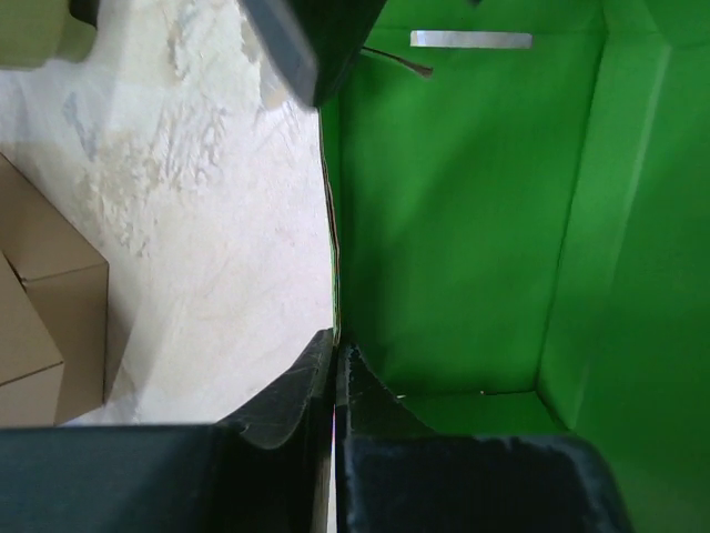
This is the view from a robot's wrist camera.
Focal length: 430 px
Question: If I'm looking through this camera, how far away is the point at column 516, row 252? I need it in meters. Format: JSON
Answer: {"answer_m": 0.15}

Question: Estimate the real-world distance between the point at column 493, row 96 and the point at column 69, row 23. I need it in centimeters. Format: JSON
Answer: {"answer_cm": 29}

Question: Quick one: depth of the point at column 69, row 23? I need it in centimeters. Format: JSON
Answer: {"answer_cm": 28}

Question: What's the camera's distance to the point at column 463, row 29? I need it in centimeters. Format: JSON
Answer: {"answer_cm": 12}

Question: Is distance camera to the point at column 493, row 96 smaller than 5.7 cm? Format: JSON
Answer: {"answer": false}

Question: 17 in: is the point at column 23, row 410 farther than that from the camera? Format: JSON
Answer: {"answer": false}

